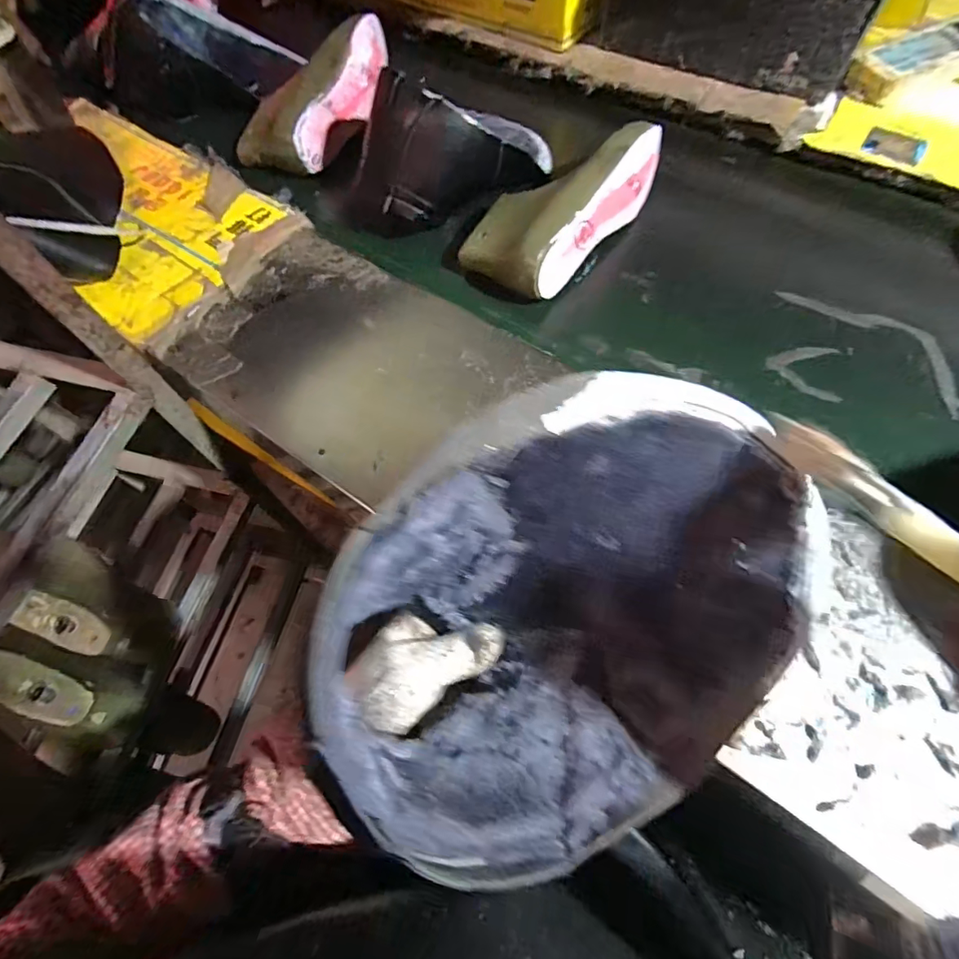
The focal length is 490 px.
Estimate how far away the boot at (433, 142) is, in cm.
55.7
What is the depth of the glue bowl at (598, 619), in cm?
23.7
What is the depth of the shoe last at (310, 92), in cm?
64.7
